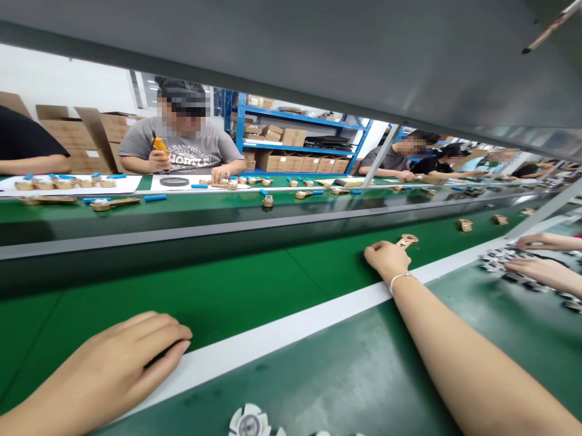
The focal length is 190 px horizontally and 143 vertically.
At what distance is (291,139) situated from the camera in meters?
2.409

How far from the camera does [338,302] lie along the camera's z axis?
1.098 feet

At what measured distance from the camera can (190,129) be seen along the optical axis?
2.883 ft

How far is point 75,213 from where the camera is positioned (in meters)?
0.500

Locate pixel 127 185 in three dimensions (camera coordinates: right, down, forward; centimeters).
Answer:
(-63.8, -16.6, 66.6)

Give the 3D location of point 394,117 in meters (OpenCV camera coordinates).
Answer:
(0.485, -0.636, 0.938)

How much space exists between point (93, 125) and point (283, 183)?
5.880 ft

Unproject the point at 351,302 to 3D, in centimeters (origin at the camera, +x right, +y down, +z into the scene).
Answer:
(10.1, 19.3, 33.8)

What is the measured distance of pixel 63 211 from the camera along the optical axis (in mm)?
496

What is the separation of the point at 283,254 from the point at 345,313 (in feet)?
0.644

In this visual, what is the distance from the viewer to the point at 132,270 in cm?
32.2

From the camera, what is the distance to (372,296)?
0.363 metres

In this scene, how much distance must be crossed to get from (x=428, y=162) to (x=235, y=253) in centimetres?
272.1

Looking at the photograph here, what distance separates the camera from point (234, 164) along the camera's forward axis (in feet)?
3.240

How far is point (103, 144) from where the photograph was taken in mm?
1523
